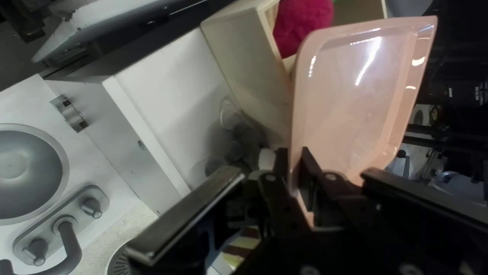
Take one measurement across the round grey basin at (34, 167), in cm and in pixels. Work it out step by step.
Real size ~ 14.6 cm
Edges: (34, 128), (34, 216)
Apparent size = 216 - 128 = 88 px
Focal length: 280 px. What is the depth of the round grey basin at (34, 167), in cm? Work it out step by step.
Depth = focal length * real size / apparent size = 280 * 14.6 / 88 = 46.5 cm
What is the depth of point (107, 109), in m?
0.197
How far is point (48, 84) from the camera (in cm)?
42.8
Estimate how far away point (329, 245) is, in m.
0.085
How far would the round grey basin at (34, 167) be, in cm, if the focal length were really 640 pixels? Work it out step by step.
Depth = focal length * real size / apparent size = 640 * 14.6 / 88 = 106.2 cm
